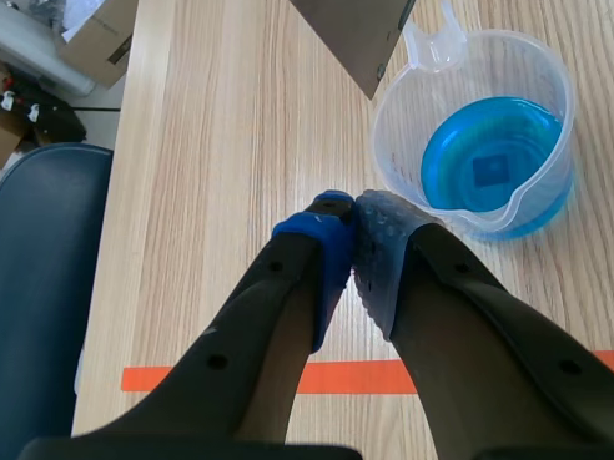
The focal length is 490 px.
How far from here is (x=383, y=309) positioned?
11.7 cm

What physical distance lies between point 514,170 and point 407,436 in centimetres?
16.6

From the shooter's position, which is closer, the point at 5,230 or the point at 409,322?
the point at 409,322

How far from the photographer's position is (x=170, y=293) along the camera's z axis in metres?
0.427

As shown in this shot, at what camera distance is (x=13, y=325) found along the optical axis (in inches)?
19.84

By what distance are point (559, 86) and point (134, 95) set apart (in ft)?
1.539

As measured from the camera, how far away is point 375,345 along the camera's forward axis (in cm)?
30.8

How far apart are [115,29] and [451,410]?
213.1 centimetres

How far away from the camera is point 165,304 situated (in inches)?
16.75

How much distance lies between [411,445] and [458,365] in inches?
8.66

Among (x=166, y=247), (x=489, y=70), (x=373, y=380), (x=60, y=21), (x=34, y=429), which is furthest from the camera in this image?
(x=60, y=21)

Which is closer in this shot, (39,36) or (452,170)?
(452,170)

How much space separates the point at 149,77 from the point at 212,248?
0.251 m

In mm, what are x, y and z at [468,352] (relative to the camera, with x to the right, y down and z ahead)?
(27, 21, 82)

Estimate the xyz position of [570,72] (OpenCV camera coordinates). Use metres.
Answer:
(0.157, -0.094, 0.288)

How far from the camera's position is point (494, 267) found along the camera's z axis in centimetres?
28.1

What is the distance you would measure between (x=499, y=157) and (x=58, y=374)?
1.611 ft

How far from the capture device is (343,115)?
376 mm

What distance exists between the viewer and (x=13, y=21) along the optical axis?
192.8 cm

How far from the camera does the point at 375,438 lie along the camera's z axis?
0.957ft

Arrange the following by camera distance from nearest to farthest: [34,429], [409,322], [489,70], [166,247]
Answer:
1. [409,322]
2. [489,70]
3. [166,247]
4. [34,429]

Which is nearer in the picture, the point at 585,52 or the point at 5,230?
the point at 585,52

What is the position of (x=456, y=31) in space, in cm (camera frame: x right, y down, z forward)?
(7.4, -9.9, 24.2)
